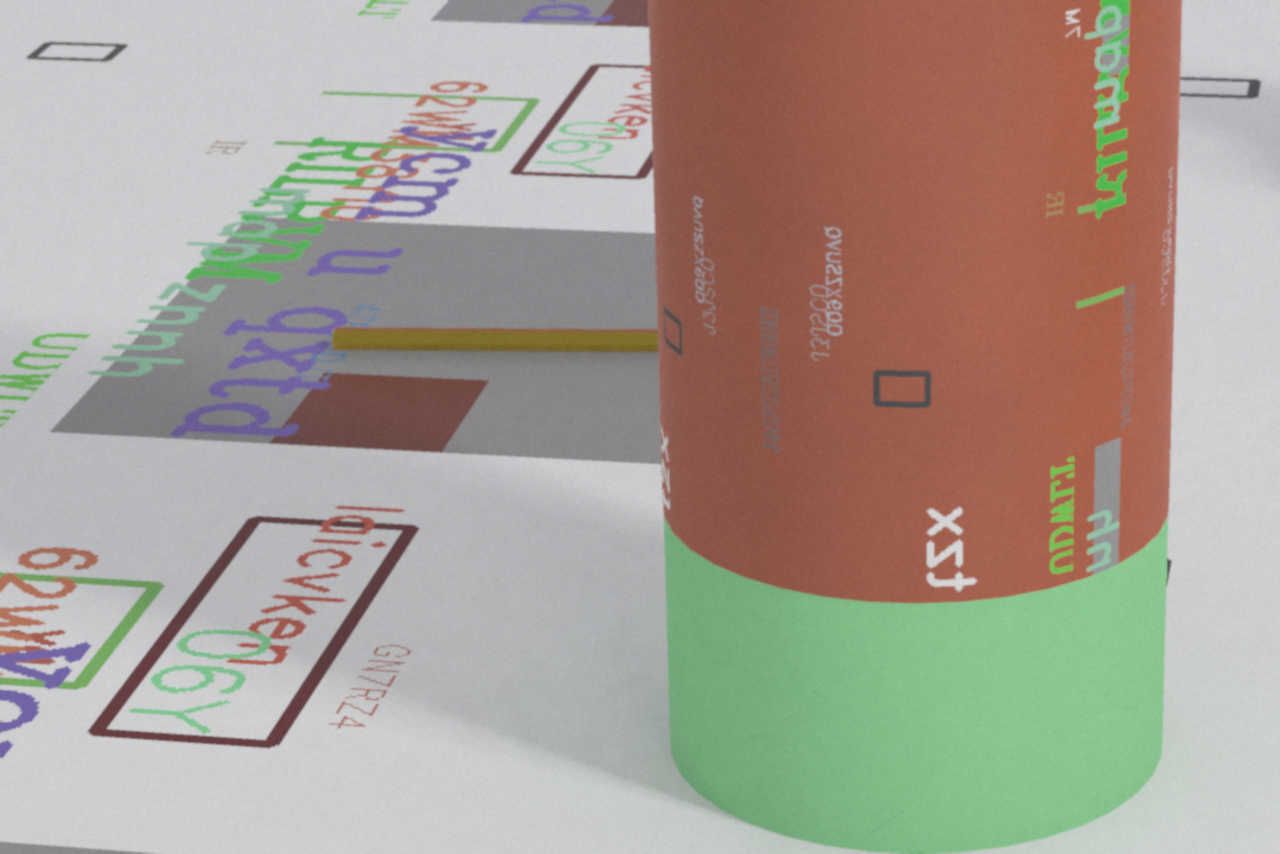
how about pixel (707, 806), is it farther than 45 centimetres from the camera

Yes

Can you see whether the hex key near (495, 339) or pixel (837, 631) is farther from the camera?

The hex key near (495, 339)

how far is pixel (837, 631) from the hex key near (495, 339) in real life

Approximately 21.8 centimetres

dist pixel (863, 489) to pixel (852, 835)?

Approximately 5.5 centimetres

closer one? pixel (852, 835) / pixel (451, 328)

Pixel (852, 835)

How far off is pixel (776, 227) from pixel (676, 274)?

Approximately 2.5 centimetres

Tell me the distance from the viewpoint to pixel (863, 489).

Approximately 52.9 centimetres

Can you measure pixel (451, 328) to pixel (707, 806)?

Approximately 20.3 centimetres

